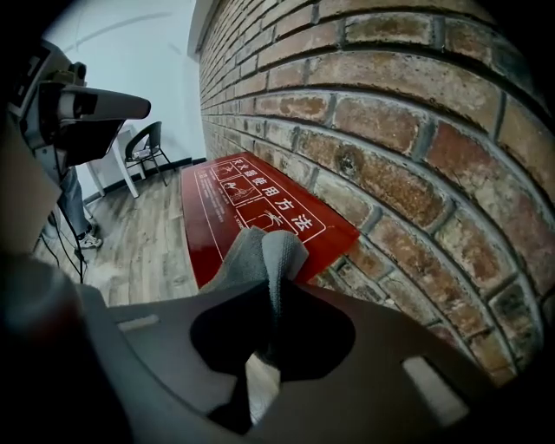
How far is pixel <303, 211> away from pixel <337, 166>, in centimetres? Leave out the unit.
8.2
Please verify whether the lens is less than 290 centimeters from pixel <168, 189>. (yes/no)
yes
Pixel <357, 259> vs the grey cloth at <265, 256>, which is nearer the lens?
grey cloth at <265, 256>
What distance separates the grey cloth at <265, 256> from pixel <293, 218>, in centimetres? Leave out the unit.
7.4
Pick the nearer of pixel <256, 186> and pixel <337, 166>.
pixel <337, 166>
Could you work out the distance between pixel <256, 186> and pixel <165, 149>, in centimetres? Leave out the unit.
201.8
